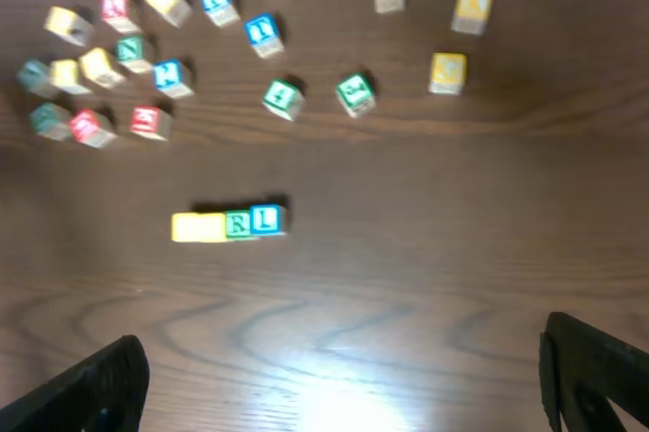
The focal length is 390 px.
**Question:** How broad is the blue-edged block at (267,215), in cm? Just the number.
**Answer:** 3.5

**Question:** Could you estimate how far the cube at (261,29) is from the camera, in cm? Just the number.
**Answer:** 43.1

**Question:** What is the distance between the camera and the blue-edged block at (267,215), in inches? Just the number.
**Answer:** 16.2

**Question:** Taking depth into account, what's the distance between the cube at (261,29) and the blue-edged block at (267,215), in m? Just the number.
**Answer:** 0.208

